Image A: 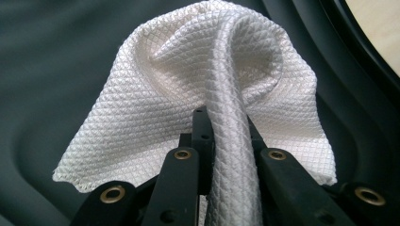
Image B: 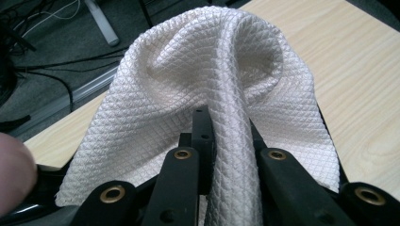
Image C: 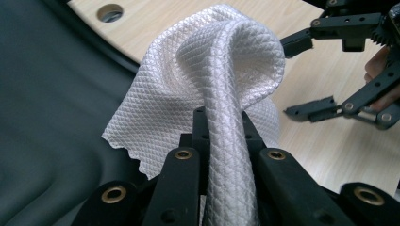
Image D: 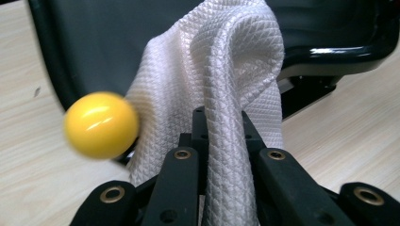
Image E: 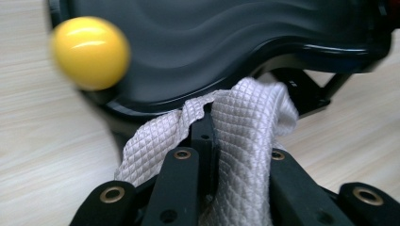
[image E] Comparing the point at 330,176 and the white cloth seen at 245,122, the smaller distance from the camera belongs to the white cloth seen at 245,122.
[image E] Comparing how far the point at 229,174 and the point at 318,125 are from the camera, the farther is the point at 318,125.
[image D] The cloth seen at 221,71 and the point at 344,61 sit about 5.0 in from each other.
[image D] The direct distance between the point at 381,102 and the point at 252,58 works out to 10.5 in.
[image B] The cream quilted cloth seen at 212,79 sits 3.7 in from the camera.
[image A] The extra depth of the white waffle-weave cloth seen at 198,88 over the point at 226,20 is 1.7 in.
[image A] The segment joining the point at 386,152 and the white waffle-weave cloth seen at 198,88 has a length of 9.8 in.
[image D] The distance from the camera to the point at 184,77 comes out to 4.5 in.
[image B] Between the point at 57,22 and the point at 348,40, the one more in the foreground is the point at 348,40.
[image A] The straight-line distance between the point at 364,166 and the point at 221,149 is 9.8 in.
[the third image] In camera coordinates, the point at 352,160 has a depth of 10.7 in.
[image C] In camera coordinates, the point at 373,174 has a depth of 10.4 in.
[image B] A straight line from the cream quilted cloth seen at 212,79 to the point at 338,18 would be 16.5 in long.
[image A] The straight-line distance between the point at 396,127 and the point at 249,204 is 11.2 in.
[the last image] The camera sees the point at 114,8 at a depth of 5.8 in.
